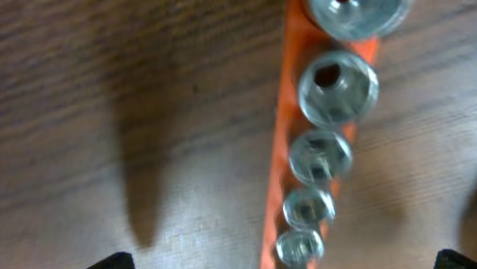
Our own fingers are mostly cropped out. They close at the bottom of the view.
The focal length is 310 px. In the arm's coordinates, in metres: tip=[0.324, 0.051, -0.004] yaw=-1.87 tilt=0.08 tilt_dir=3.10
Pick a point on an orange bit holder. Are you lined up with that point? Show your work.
Orange bit holder: pixel (306, 38)
Where the gripper would land: (283, 267)
Error right in the image ≈ 0.004 m
Error up in the image ≈ 0.066 m
Image right, in the arm's axes = (cos(yaw), sin(yaw)) = (cos(-1.87), sin(-1.87)) = (-0.295, -0.956)
Image up, in the arm's axes = (-sin(yaw), cos(yaw)) = (0.956, -0.295)
Move = error right * image right + error up * image up = 0.004 * (-0.295, -0.956) + 0.066 * (0.956, -0.295) = (0.062, -0.023) m
Goal = tip + move = (0.324, 0.051) + (0.062, -0.023) = (0.386, 0.028) m
Distance to move = sqrt(0.062^2 + (-0.023)^2) = 0.066 m
Lined up (within 0.02 m)? 0.066 >= 0.02, so no
